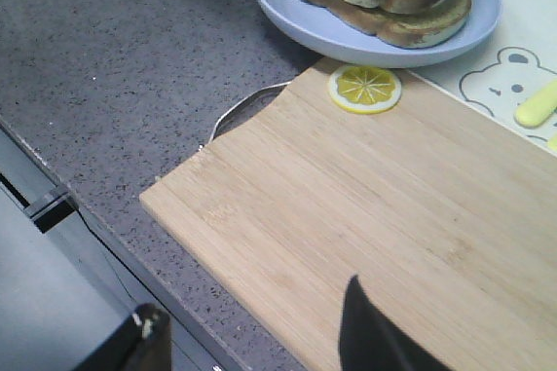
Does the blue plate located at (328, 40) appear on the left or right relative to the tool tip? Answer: right
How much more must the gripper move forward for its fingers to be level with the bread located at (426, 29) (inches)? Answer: 13.0 inches
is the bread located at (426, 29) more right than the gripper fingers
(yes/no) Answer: yes
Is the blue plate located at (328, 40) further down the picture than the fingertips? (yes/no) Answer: no
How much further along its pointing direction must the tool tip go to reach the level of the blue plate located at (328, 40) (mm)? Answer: 303 millimetres
